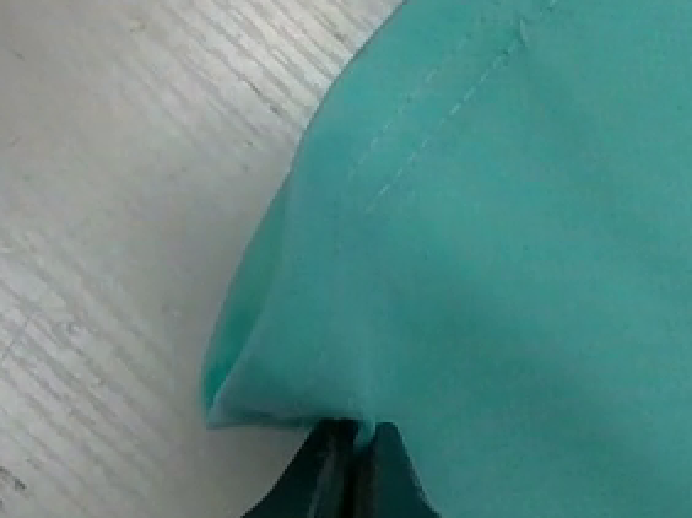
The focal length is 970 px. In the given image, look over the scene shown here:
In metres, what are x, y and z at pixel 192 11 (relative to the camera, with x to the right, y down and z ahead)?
(-0.023, -0.037, 0.149)

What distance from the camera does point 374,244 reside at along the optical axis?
149 mm

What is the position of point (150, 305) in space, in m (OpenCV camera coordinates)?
(-0.030, 0.007, 0.151)

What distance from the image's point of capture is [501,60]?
149 mm

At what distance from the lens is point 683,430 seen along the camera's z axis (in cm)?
15.2

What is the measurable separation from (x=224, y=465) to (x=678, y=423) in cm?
7.3

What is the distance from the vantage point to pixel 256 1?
0.149 metres

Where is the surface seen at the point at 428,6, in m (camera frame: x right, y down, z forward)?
(0.013, -0.038, 0.150)

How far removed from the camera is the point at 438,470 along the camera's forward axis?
0.151m

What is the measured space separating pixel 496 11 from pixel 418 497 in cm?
7.9

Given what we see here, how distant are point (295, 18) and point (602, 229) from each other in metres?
0.057

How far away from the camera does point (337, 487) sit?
112mm

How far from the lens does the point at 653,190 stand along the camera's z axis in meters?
0.150

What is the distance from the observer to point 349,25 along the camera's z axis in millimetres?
151

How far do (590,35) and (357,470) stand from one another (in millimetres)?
77

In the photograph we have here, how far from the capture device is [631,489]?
0.152m

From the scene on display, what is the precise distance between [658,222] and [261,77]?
66 millimetres

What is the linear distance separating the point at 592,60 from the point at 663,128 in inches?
0.61
